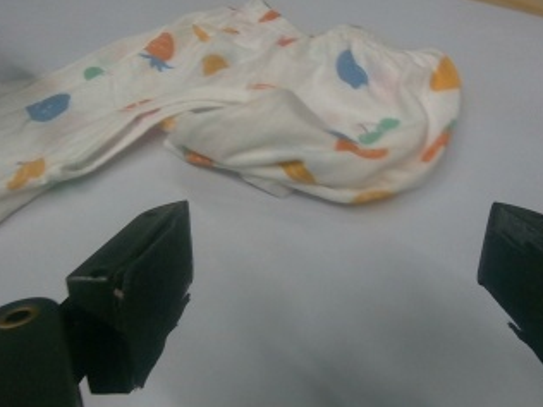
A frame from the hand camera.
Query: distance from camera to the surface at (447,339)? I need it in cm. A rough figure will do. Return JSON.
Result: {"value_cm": 15}
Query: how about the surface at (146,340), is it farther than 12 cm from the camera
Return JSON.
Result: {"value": false}
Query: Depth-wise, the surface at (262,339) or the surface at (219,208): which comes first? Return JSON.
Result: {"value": "surface at (262,339)"}
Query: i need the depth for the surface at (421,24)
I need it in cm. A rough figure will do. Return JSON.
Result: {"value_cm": 31}
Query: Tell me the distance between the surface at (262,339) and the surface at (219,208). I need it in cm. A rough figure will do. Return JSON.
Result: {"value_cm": 8}
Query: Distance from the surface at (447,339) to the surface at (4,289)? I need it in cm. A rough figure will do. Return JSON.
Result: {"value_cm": 20}
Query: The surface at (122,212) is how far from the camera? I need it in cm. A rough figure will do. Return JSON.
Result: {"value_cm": 21}
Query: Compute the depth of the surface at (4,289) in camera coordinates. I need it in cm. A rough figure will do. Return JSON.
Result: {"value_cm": 19}
